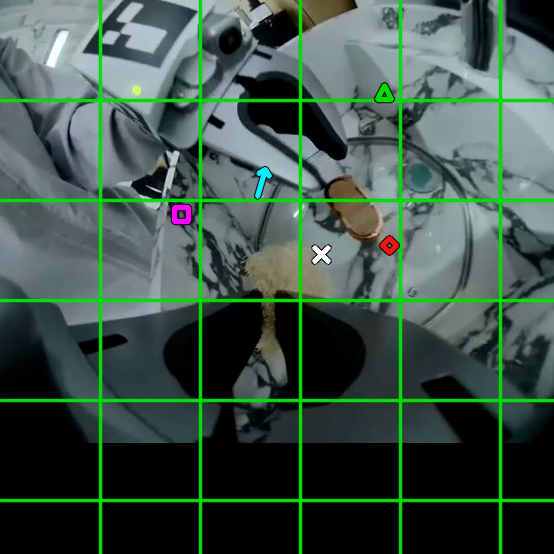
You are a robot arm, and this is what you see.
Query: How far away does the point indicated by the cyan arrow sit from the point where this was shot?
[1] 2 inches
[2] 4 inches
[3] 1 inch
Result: [2] 4 inches
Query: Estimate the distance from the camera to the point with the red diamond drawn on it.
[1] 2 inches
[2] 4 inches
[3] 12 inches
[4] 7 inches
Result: [4] 7 inches
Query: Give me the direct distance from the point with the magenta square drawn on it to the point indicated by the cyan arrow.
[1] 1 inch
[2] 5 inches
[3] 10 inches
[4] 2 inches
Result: [2] 5 inches
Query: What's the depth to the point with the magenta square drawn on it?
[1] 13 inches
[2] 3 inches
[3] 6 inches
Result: [3] 6 inches
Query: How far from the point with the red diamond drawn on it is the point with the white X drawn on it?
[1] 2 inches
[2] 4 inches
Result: [2] 4 inches
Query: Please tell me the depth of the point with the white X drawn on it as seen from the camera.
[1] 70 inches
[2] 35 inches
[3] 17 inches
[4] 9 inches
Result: [4] 9 inches
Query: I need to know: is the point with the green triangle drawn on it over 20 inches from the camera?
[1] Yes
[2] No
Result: [2] No
